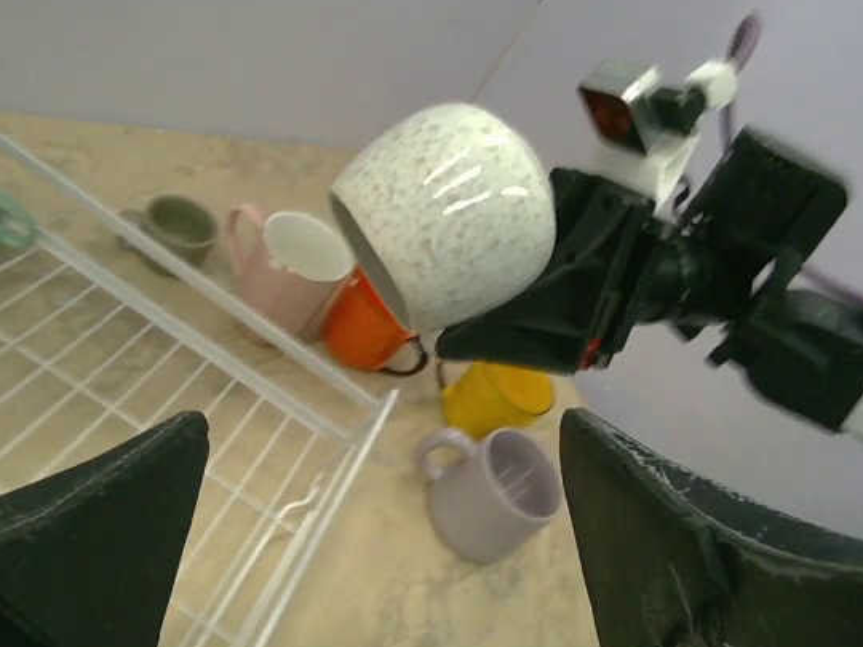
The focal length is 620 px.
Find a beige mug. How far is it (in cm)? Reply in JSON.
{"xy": [493, 497], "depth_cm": 52.2}
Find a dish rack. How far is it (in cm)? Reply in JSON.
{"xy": [37, 360], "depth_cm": 46.2}
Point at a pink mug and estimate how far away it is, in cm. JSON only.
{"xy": [301, 248], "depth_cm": 58.4}
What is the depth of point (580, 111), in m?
0.84
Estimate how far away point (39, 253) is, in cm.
52.1
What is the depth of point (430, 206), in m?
0.25
